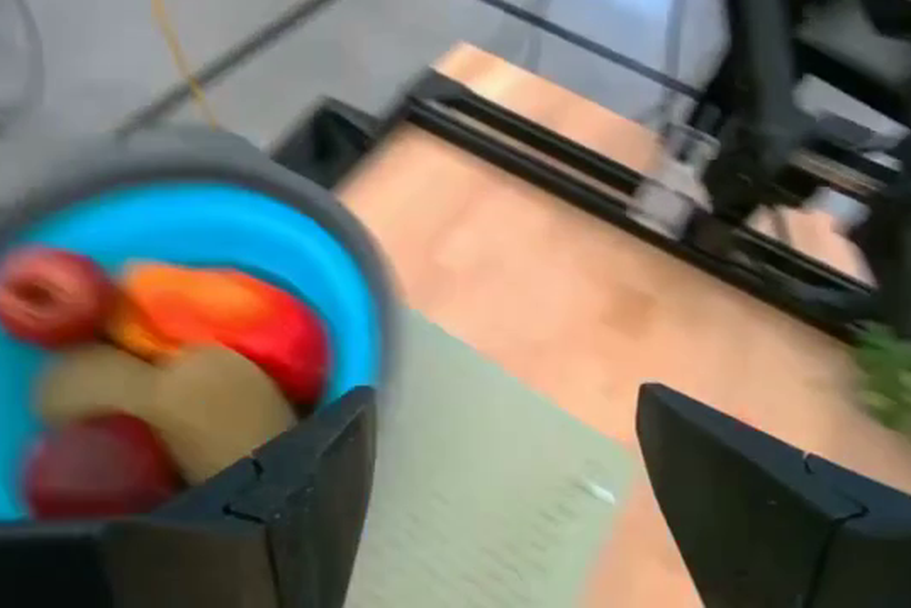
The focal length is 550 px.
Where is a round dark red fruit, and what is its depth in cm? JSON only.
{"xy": [48, 292], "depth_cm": 23.4}
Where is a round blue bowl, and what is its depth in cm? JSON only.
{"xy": [190, 202], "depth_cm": 28.4}
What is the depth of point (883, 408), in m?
0.502
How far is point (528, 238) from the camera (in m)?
0.584
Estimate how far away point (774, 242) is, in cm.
59.6
